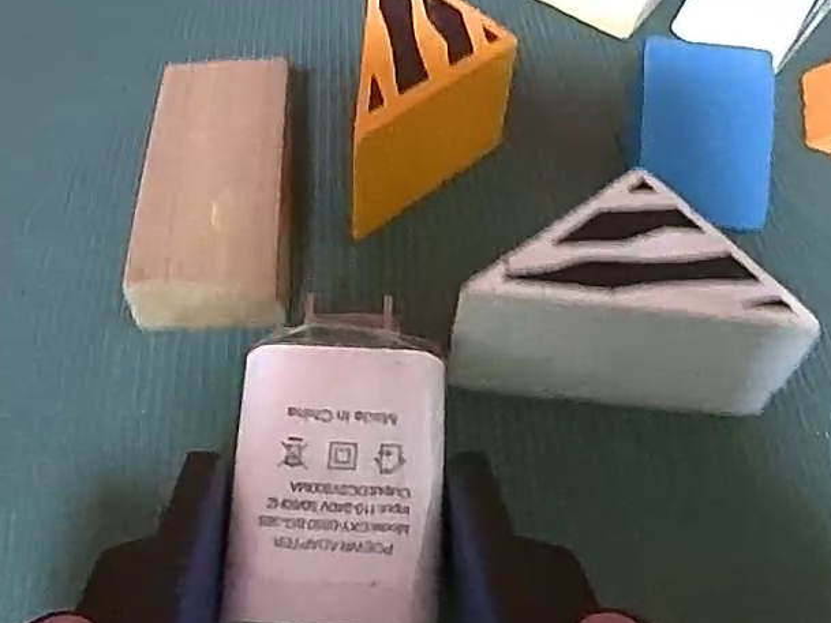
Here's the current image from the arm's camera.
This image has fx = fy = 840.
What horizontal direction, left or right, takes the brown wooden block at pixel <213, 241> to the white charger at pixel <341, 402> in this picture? right
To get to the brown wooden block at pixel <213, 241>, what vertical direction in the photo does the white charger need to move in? up
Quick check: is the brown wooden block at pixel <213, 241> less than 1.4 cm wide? no
